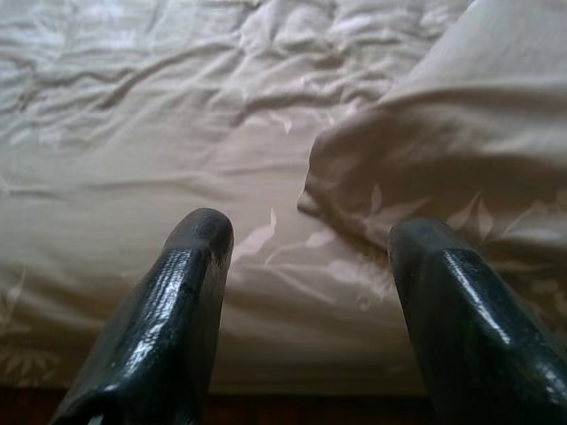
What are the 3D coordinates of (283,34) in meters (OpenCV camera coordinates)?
(-0.002, -0.271, 0.550)

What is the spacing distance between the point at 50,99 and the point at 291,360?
45.6cm

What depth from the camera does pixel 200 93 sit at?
478 mm

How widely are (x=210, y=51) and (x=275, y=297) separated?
39.0 centimetres

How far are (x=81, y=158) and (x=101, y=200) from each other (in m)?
0.074

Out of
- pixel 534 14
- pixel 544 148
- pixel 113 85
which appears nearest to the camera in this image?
pixel 544 148

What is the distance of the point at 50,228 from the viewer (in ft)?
1.203

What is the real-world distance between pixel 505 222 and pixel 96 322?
36.6 cm

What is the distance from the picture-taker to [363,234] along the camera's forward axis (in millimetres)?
332

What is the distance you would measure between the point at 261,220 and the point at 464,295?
30.4cm

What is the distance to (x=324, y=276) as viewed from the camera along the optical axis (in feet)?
1.077

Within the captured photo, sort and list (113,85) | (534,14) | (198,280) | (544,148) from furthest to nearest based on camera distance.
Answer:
1. (113,85)
2. (534,14)
3. (544,148)
4. (198,280)

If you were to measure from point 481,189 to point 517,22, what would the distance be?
0.206m

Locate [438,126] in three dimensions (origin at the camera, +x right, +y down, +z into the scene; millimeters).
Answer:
(124, -69, 288)

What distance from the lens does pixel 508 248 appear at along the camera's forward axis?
27.0cm

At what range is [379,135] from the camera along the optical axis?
308mm

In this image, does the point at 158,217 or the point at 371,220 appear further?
the point at 158,217

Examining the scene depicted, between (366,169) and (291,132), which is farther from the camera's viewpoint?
(291,132)

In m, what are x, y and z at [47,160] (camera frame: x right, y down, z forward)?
(-0.278, -0.060, 0.420)

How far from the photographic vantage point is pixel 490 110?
0.921 feet

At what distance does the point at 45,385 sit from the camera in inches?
18.16

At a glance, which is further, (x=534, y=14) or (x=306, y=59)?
(x=306, y=59)

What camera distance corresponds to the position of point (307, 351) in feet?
1.089
